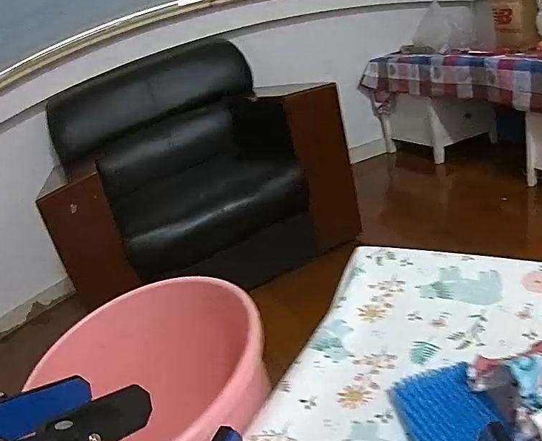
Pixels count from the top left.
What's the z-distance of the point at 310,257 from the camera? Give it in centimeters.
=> ~140.9 centimeters
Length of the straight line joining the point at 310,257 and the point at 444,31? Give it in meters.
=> ~1.267 meters
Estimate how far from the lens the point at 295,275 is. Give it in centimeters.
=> ~138.8 centimeters
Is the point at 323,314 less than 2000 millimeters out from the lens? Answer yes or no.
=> Yes
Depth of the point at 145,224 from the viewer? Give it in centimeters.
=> ~119.7 centimeters
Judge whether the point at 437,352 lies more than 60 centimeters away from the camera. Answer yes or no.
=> No
